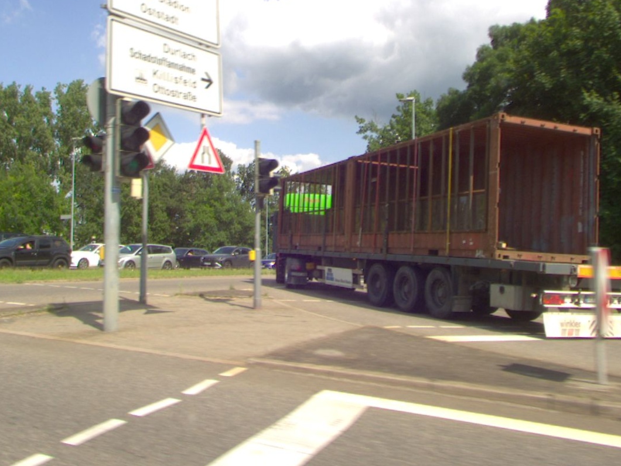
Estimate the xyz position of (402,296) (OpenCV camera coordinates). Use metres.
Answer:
(2.10, 1.41, 13.46)

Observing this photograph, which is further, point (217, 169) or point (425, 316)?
point (425, 316)

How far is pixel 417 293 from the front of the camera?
12.9 m

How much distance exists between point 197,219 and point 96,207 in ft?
43.3

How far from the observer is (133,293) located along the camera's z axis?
50.9ft

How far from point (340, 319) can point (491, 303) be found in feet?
14.4

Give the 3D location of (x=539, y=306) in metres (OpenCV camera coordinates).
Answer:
(3.88, 1.20, 10.11)

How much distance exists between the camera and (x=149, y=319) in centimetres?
997

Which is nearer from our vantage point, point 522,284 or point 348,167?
point 522,284

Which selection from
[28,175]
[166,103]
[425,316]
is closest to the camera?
[166,103]

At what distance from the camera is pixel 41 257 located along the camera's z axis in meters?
23.9

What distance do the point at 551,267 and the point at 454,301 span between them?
263 cm

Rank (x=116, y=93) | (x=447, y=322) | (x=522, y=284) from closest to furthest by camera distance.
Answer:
(x=116, y=93) → (x=522, y=284) → (x=447, y=322)

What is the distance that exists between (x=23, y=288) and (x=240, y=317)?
8.05 m

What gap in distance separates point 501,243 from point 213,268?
2363cm

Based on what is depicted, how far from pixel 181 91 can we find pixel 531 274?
684 centimetres

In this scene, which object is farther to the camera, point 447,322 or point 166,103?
point 447,322

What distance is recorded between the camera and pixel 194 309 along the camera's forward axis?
12.0m

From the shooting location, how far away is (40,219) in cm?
6878

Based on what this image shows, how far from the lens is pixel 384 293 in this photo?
571 inches

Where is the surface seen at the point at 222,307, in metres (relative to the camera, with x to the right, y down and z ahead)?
(-1.94, 1.57, 12.65)

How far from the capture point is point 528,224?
13.2 m

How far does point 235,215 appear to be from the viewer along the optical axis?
76106 millimetres
